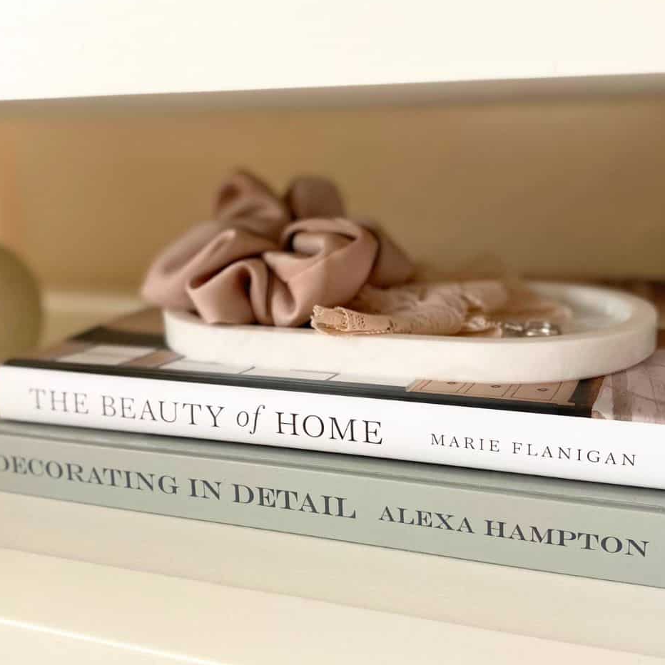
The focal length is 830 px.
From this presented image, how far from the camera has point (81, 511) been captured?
0.44 meters

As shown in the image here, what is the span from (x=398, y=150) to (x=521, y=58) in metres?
0.58

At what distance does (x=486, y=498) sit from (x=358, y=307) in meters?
0.15

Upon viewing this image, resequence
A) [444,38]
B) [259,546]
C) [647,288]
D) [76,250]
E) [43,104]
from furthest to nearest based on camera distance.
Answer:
[76,250], [647,288], [43,104], [259,546], [444,38]

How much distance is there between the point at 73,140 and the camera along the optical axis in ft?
3.27

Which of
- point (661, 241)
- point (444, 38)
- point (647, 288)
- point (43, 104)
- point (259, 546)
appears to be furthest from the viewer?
point (661, 241)

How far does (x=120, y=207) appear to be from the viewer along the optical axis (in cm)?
100

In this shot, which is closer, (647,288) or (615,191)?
(647,288)

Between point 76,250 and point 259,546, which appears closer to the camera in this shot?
point 259,546

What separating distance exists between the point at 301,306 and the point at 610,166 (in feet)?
1.70

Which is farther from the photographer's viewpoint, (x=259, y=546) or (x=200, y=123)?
(x=200, y=123)

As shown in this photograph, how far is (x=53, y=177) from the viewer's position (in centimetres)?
102

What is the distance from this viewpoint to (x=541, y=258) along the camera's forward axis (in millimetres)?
876

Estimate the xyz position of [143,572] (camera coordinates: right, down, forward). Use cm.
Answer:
(-9, 11, 37)

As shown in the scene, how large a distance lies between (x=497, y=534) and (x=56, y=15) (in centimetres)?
31

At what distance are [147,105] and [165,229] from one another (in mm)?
423

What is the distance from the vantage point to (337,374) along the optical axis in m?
0.41

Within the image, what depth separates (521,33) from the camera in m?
0.32

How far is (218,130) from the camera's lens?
3.08ft

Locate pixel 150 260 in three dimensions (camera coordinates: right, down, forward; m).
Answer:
(-0.22, -0.09, 1.00)

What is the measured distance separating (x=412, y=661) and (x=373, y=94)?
312 mm

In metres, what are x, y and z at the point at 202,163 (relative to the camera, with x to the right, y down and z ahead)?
(-0.15, -0.19, 0.95)

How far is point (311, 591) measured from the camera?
1.17ft
